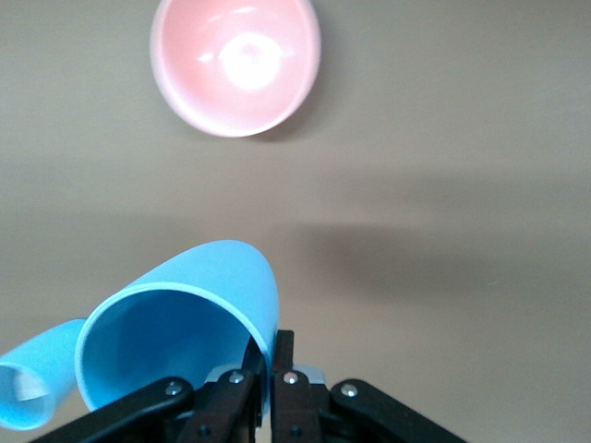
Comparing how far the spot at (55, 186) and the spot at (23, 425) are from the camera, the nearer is the spot at (23, 425).
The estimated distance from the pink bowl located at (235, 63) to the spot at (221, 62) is 0.5 inches.
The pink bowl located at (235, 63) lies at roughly 13.0 inches from the camera.
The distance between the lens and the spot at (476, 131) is 13.2 inches.
